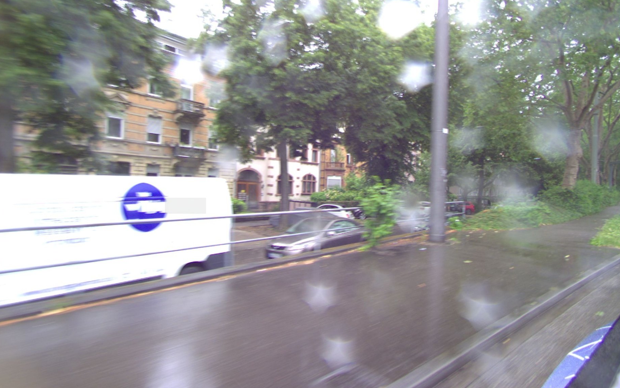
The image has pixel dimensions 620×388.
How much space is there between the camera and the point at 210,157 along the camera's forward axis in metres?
28.9

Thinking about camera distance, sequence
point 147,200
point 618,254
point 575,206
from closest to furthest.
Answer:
point 147,200
point 618,254
point 575,206

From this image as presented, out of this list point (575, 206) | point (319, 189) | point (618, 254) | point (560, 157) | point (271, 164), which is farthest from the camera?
point (560, 157)

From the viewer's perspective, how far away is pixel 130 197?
19.9ft

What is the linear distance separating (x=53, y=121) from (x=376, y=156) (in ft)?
63.4

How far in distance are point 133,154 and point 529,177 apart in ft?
200

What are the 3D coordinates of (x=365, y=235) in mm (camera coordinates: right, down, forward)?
(1236, 877, 7467)

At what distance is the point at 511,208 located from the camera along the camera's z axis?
43.7 ft

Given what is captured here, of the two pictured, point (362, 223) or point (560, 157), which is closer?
point (362, 223)

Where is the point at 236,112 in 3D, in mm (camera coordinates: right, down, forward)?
(-3404, -3626, 15531)

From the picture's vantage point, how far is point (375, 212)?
314 inches

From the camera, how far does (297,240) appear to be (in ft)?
31.7

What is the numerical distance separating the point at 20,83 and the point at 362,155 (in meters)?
19.1

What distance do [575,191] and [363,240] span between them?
16294 millimetres

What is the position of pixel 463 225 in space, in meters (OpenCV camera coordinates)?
(5.07, 0.99, 11.20)

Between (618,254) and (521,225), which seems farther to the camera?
(521,225)

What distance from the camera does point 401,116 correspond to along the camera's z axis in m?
20.7

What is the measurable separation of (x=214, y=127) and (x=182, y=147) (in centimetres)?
817

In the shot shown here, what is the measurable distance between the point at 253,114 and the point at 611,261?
16.9 metres

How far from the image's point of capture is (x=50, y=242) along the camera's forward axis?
518 cm

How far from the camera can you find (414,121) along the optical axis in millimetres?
20726

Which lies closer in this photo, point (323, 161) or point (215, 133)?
point (215, 133)

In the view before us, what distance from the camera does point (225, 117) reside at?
1546cm
